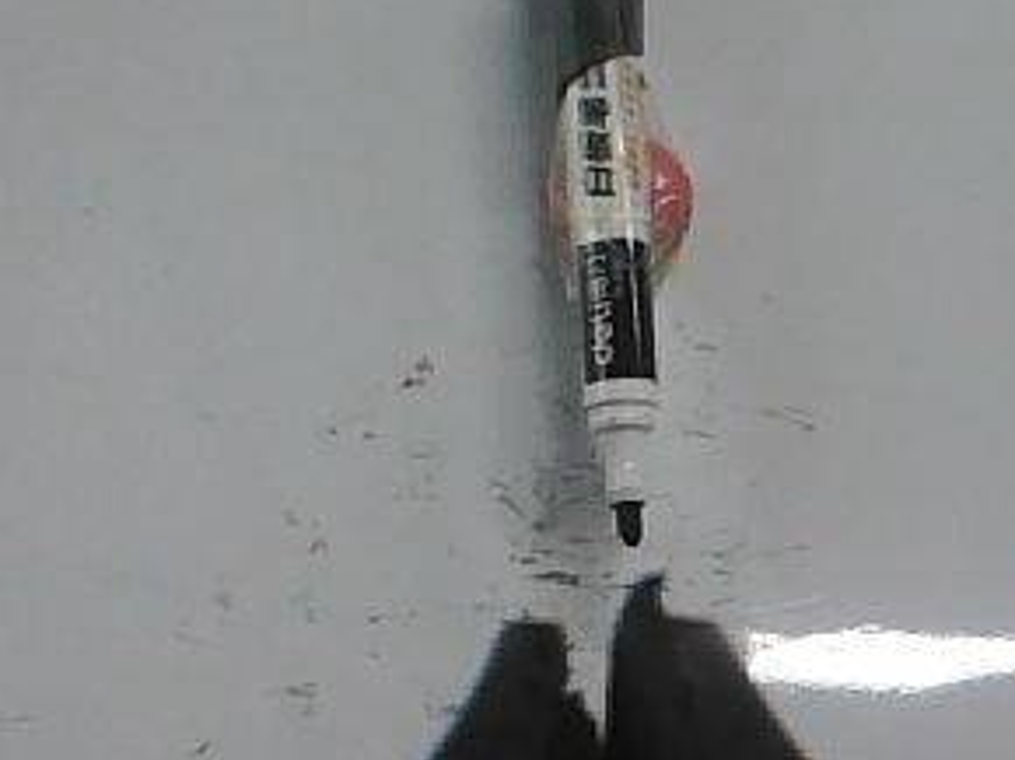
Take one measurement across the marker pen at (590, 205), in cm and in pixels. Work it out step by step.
Actual span ≈ 2.0 cm
Endpoints: (554, 207), (649, 203)
Span in pixels = √((649 - 554)² + (207 - 203)²) = 95 px
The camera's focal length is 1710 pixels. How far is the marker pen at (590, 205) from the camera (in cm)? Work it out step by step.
Distance from the camera = focal length × actual span / span in pixels = 1710 × 2.0 / 95 = 36.0 cm
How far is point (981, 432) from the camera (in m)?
0.35
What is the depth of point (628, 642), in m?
0.12
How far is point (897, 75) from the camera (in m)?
0.36
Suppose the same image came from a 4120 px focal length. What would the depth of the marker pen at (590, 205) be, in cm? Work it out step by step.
Distance from the camera = focal length × actual span / span in pixels = 4120 × 2.0 / 95 = 86.7 cm
